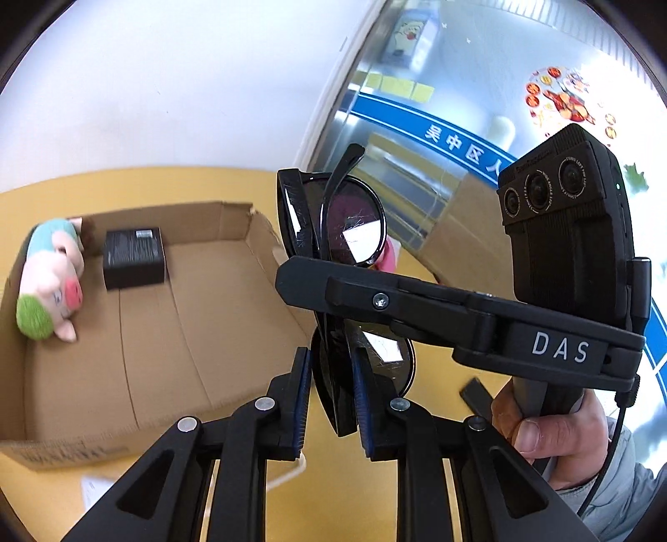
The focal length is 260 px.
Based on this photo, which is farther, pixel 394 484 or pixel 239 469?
pixel 394 484

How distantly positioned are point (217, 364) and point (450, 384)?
385mm

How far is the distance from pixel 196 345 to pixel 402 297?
0.284 meters

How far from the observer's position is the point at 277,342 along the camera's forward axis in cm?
33.7

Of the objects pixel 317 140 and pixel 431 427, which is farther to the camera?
pixel 317 140

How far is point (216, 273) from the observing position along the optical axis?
0.386m

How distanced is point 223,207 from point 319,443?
40.5cm

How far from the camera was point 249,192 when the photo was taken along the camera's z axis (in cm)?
69.3

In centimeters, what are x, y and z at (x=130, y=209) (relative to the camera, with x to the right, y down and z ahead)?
(-31.9, -12.4, 30.3)

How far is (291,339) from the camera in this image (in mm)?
350

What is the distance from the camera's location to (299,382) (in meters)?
0.089

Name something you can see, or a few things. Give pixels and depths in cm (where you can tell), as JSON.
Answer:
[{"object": "small black carton", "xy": [133, 259], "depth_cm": 27.5}, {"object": "open cardboard box", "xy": [234, 316], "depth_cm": 33.8}, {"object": "plush pig", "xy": [50, 287]}]

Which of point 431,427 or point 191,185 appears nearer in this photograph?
point 431,427

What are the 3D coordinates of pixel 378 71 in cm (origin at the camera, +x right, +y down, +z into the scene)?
(19.0, -84.9, 72.3)

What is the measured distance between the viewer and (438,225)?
727mm

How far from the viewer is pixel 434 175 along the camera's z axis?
2.289ft

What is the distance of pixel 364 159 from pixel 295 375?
95.9 centimetres

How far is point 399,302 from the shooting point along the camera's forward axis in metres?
0.076
